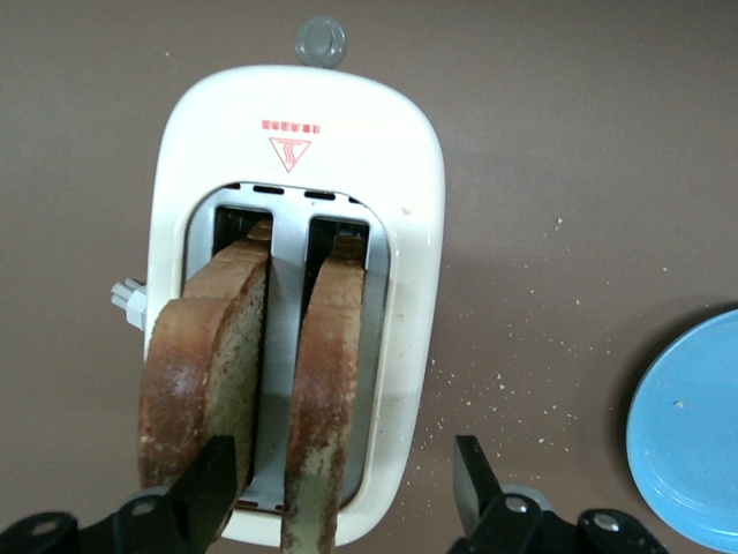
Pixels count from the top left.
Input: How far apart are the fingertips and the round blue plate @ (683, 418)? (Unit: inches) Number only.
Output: 12.4
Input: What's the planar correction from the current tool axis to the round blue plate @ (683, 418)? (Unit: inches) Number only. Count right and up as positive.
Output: (9.9, -2.4)
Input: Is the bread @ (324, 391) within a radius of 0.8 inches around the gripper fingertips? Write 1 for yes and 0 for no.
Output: 0
